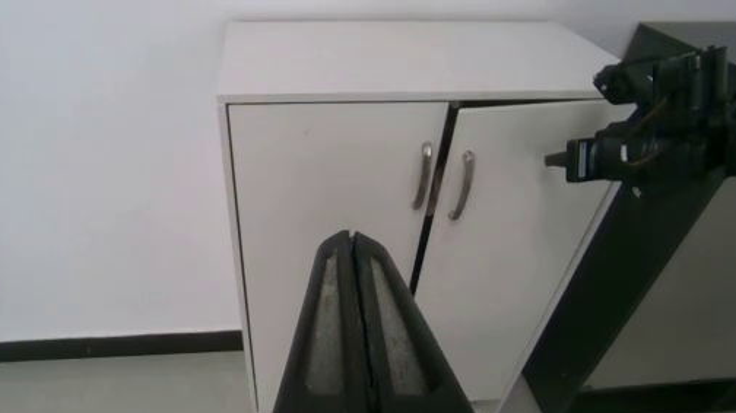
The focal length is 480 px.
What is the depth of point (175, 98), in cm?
74.2
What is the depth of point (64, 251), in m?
0.917
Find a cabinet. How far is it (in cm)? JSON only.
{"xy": [402, 59], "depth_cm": 55.6}
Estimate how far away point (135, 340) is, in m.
1.100
